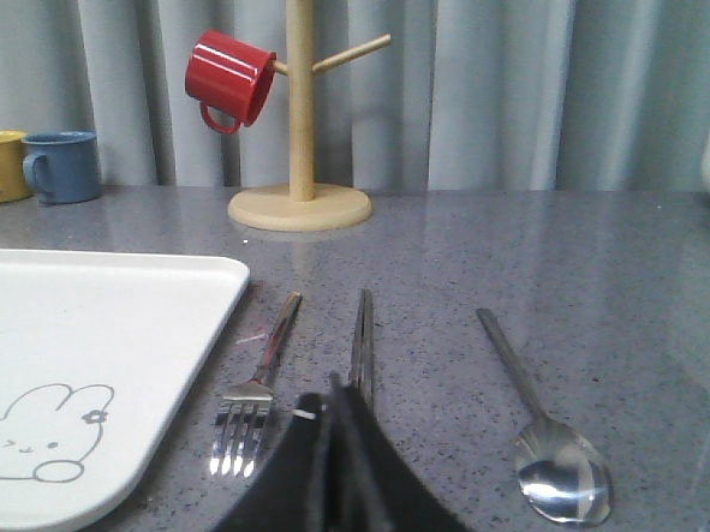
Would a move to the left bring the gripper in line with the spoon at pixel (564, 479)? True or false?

false

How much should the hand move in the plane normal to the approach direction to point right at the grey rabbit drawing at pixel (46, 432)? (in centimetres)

left: 12.9 centimetres; down: 9.2 centimetres

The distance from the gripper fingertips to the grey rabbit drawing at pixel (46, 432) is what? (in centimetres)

approx. 20.4 centimetres

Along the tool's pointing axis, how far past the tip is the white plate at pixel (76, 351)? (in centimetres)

approx. 20.4 centimetres

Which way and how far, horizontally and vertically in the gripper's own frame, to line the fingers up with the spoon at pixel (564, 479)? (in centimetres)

right: 9.3 centimetres; down: 8.9 centimetres

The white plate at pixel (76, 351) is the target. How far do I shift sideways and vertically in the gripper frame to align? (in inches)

left: 5.7 inches; down: 3.5 inches

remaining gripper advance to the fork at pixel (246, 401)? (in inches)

approx. 5.9 inches

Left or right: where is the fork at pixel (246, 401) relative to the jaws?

left

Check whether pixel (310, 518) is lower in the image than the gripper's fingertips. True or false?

true

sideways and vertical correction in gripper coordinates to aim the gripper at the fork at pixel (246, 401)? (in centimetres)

left: 4.1 centimetres; down: 8.8 centimetres

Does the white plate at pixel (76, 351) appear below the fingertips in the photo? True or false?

false

